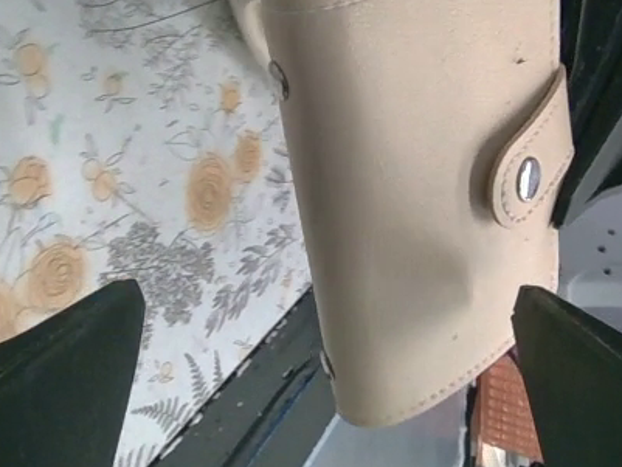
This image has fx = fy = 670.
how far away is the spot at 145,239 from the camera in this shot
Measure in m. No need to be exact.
0.31 m
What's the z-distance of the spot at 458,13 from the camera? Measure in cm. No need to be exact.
12 cm
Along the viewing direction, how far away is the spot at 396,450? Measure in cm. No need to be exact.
70 cm
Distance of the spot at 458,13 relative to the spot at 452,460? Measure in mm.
946 mm
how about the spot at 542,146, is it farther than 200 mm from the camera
No
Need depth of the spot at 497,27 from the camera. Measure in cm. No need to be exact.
13 cm
